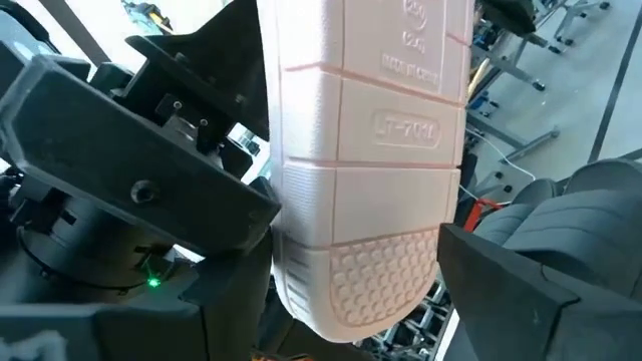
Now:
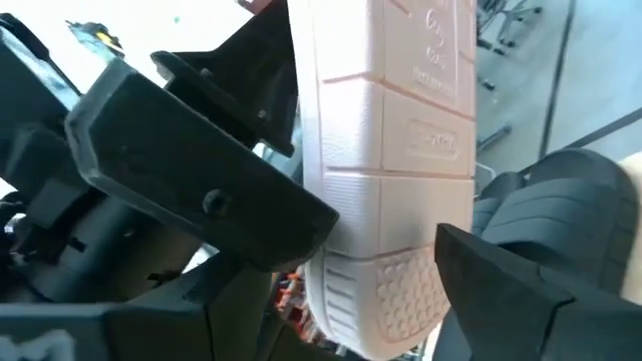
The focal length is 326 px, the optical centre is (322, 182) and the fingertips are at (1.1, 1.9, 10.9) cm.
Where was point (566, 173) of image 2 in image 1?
[607, 185]
